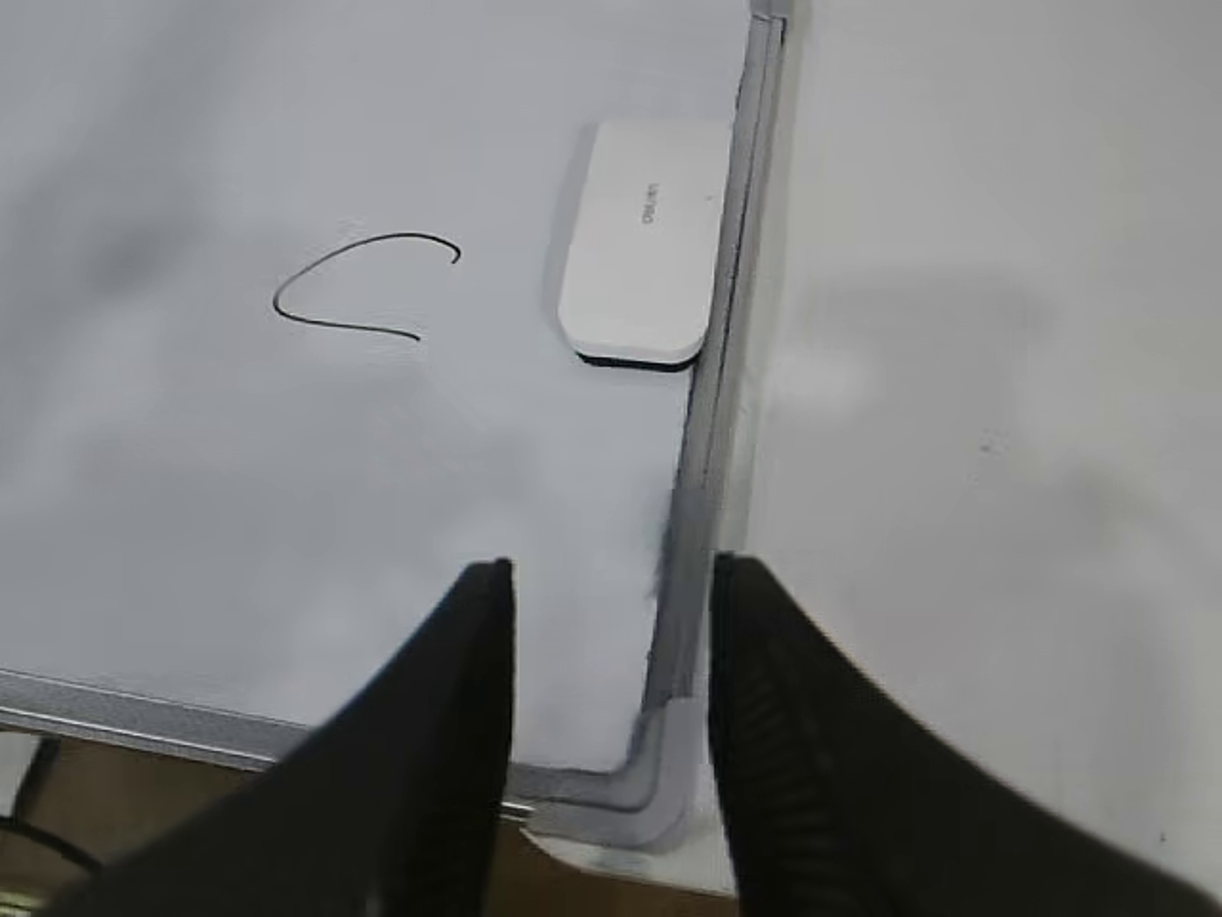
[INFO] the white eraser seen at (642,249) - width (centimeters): 6.0
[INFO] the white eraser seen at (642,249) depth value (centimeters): 39.4
